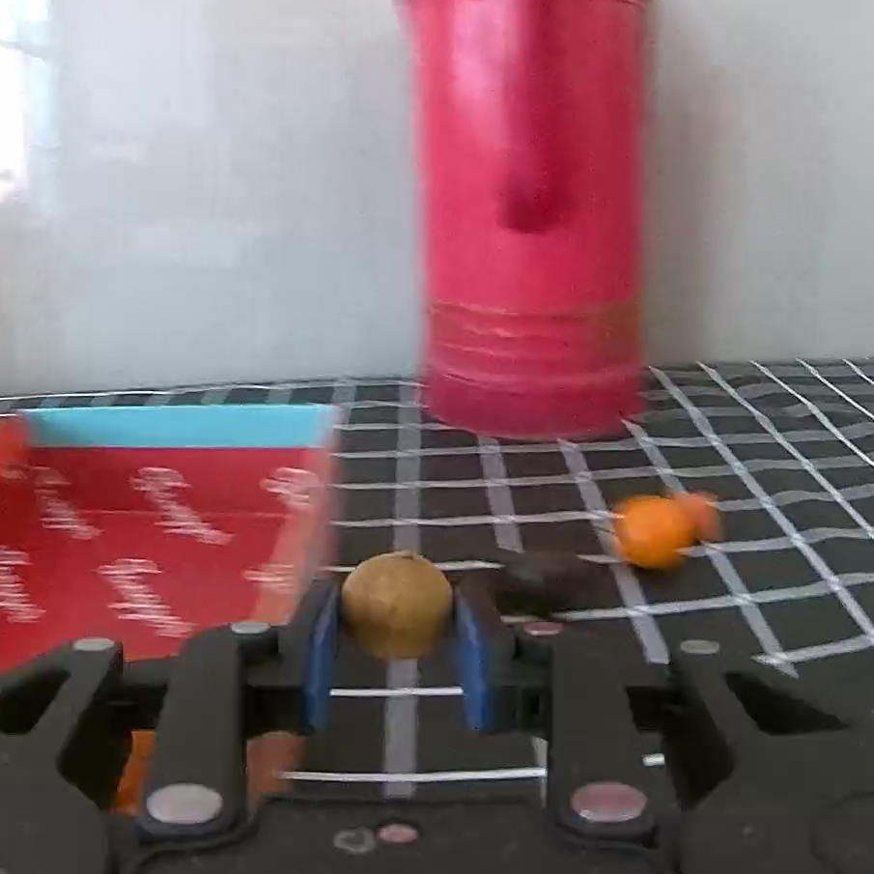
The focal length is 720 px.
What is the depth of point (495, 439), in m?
0.422
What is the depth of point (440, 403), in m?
0.449
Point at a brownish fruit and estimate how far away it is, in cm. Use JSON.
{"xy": [398, 598], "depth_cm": 13.8}
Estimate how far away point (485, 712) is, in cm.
9.8
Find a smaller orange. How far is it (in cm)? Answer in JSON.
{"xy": [656, 528], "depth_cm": 28.0}
